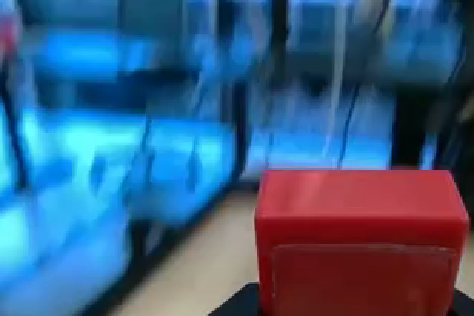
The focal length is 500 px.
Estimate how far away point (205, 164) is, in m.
3.443
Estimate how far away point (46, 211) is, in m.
2.840
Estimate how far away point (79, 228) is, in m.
2.663
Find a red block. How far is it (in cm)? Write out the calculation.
Pixel: (360, 228)
Edges: (262, 302), (450, 302)
Size in pixels = 450 - 262 = 188 px
Real size: about 3.4 cm
Depth = focal length * real size / size in pixels = 500 * 3.4 / 188 = 9.0 cm
